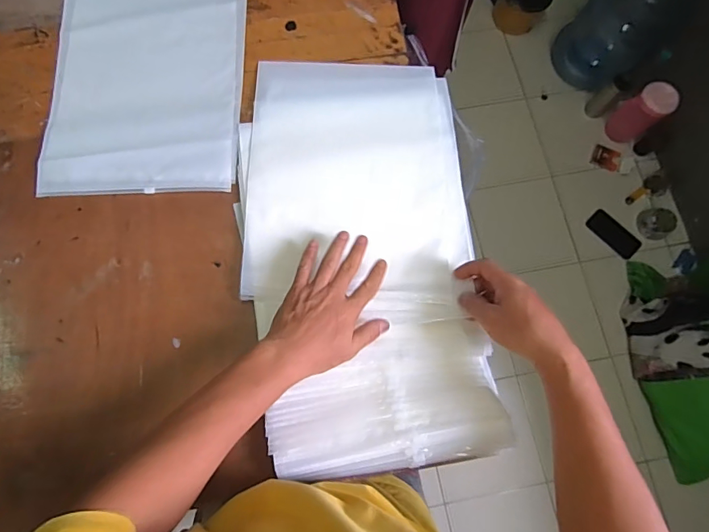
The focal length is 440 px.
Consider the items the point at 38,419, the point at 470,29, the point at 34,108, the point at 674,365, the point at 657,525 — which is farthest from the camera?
the point at 470,29

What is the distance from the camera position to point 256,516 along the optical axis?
1.228 feet

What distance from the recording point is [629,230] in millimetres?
1602

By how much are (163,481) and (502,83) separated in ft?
5.664

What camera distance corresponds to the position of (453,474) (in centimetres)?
128.7

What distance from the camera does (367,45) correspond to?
0.645 m

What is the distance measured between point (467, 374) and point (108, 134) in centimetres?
53.5

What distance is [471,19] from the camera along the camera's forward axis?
69.36 inches

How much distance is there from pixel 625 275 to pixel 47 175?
5.252 feet

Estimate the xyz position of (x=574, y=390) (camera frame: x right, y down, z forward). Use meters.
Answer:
(0.193, 0.110, 0.409)

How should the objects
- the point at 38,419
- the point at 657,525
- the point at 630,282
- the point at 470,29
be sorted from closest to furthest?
the point at 657,525 < the point at 38,419 < the point at 630,282 < the point at 470,29

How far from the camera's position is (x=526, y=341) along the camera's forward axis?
44.4 cm

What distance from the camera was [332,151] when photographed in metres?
0.584

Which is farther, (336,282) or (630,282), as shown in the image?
(630,282)

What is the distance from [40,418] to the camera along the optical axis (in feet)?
1.523

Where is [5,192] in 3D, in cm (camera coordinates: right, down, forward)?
(-44.8, -9.5, 52.3)

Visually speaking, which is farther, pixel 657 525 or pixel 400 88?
pixel 400 88

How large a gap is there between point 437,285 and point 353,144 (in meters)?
0.219

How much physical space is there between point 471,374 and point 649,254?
1.387m

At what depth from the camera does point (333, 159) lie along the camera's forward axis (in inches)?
22.89

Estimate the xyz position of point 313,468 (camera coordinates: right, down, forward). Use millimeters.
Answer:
(-43, 210, 454)

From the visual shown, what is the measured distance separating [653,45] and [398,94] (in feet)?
4.959

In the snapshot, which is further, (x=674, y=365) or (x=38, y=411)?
(x=674, y=365)
